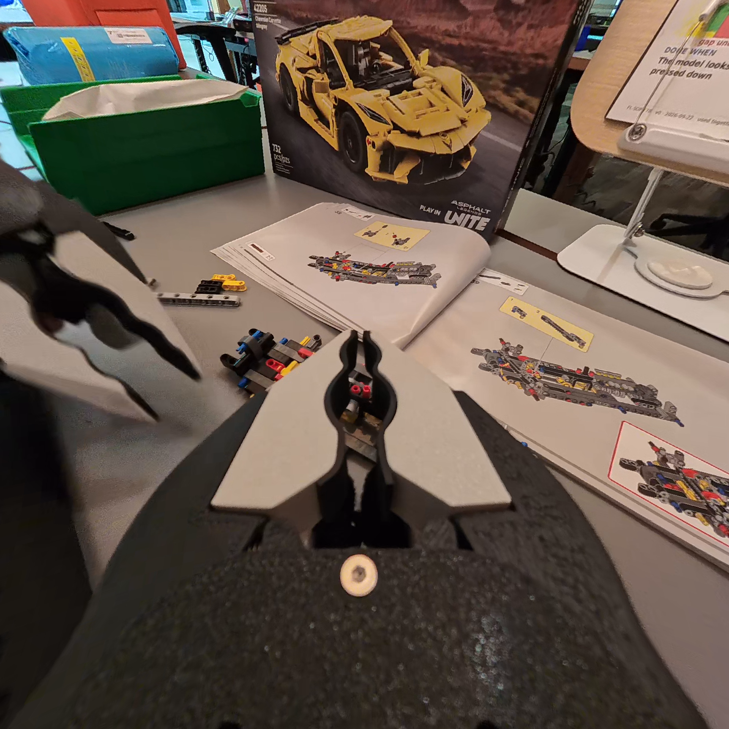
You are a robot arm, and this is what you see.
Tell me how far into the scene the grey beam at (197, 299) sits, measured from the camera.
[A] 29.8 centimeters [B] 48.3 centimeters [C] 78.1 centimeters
[A]

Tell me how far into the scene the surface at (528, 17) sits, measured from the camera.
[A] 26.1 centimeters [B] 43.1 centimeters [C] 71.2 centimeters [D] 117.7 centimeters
[A]

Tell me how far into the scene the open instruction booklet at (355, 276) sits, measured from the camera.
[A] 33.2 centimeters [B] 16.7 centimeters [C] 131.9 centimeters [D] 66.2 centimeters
[A]

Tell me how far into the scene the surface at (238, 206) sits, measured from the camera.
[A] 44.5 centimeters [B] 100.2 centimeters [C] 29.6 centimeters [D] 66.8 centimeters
[A]

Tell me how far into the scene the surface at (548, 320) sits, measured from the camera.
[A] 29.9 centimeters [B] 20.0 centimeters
[A]

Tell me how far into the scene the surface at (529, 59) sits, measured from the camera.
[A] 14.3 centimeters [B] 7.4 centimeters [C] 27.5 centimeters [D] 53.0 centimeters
[C]

